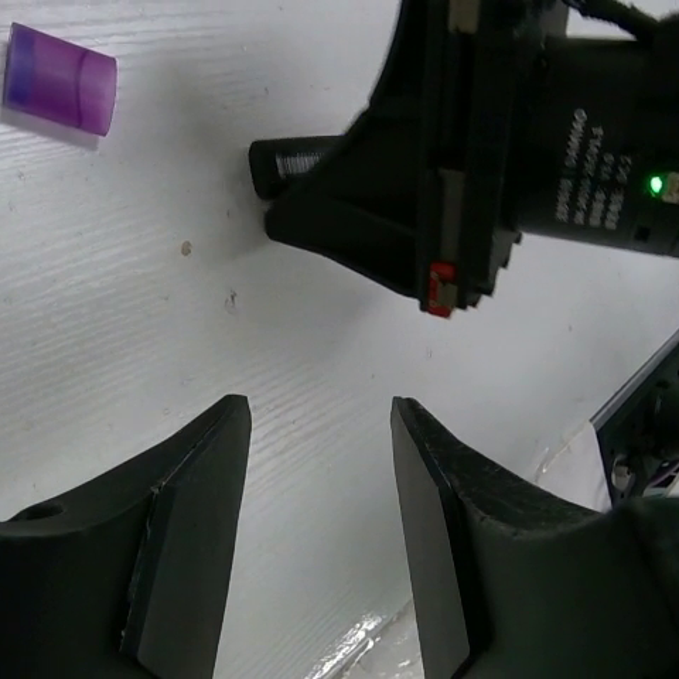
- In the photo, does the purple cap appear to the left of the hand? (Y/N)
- Y
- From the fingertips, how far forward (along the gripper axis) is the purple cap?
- About 9.2 cm, forward only.
